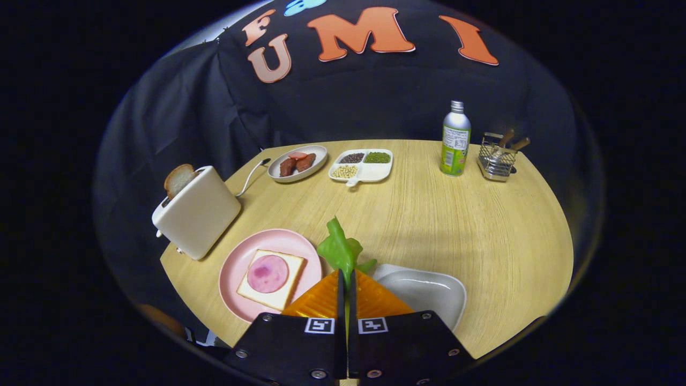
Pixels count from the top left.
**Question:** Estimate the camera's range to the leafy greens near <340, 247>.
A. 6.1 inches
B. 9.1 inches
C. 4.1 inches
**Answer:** A

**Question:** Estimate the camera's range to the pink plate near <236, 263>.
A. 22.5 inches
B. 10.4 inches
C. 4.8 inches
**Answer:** B

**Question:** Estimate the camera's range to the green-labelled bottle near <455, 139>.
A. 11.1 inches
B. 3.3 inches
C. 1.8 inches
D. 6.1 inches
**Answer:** A

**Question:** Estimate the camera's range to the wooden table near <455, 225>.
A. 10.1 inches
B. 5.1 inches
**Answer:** A

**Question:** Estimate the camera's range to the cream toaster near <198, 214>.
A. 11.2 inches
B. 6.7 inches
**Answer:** A

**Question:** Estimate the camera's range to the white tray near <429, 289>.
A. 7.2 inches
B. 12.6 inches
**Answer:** A

